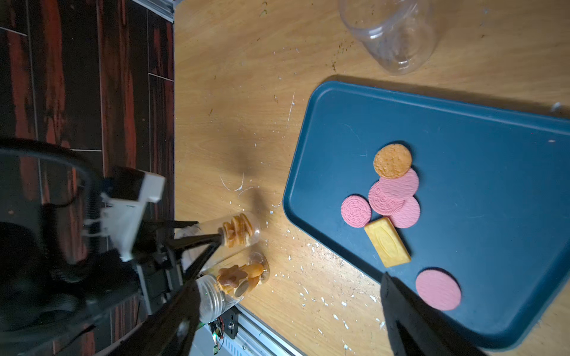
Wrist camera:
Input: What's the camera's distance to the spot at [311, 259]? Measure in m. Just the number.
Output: 0.337
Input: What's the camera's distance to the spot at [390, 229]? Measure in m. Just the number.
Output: 0.247
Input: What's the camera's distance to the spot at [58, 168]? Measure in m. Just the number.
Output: 0.492
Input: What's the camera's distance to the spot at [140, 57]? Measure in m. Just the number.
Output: 0.591
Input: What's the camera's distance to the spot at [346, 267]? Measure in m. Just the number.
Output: 0.301
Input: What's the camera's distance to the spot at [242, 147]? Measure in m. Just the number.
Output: 0.426
